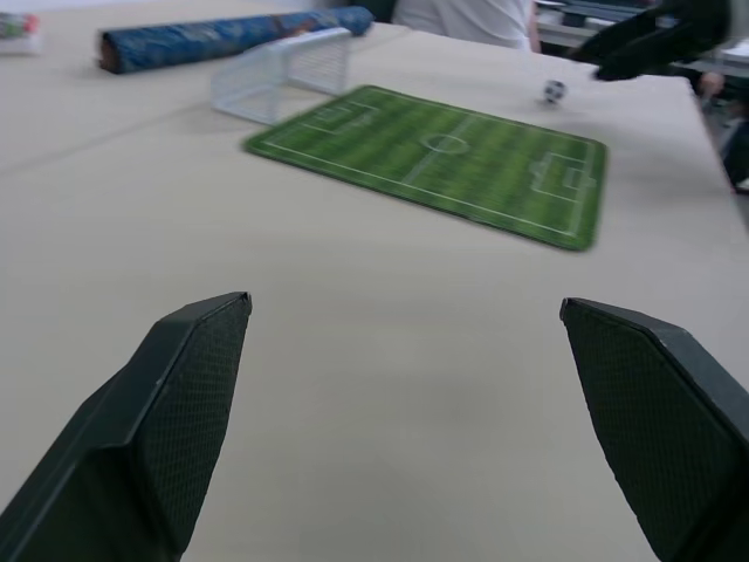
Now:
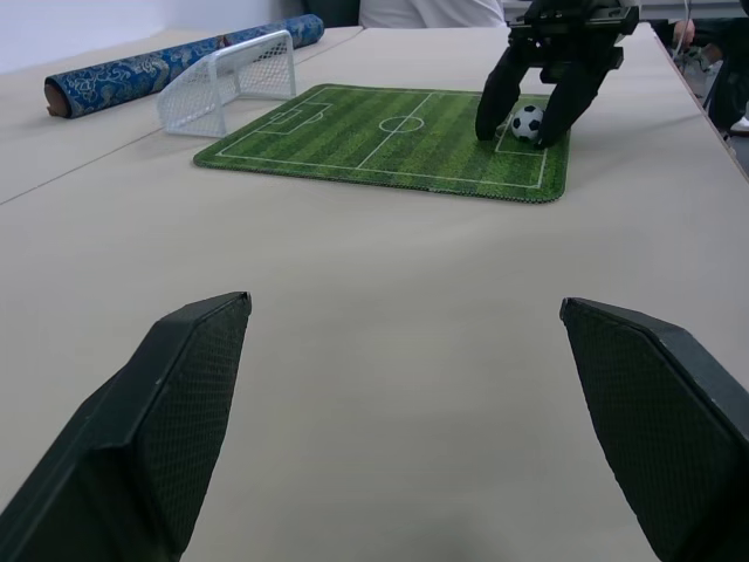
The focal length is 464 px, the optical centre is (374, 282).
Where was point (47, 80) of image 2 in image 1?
[100, 33]
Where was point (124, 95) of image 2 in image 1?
[175, 60]
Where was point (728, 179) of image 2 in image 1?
[747, 258]
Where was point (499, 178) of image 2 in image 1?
[536, 219]
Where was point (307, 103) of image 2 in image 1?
[353, 103]
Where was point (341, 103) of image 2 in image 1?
[386, 109]
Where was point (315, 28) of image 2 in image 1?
[366, 22]
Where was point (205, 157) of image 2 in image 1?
[253, 143]
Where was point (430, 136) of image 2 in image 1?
[472, 162]
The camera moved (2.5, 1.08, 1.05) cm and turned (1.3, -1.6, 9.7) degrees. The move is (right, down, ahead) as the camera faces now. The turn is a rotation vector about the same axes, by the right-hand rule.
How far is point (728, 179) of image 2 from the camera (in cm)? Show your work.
Match in image 1: (747, 258)
Lens distortion: small
With the camera's turn undone = (747, 258) rotated by (-1.3, 1.6, -9.7) degrees = (759, 203)
Shift in x = 759 - 728 = 31 px
Pixels from centre = 759 - 374 = 385 px
Depth = (focal length * move right - pixels from centre * move ahead) / shift = (464 * 2.5 - 385 * 1.05) / 31 = (1160 - 404.25) / 31 = 755.75 / 31 = 24.4 cm
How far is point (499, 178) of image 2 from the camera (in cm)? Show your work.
Match in image 1: (536, 219)
Lens distortion: small
With the camera's turn undone = (536, 219) rotated by (-1.3, 1.6, -9.7) degrees = (538, 201)
Shift in x = 538 - 499 = 39 px
Pixels from centre = 538 - 374 = 164 px
Depth = (focal length * move right - pixels from centre * move ahead) / shift = (464 * 2.5 - 164 * 1.05) / 39 = (1160 - 172.2) / 39 = 987.8 / 39 = 25.3 cm
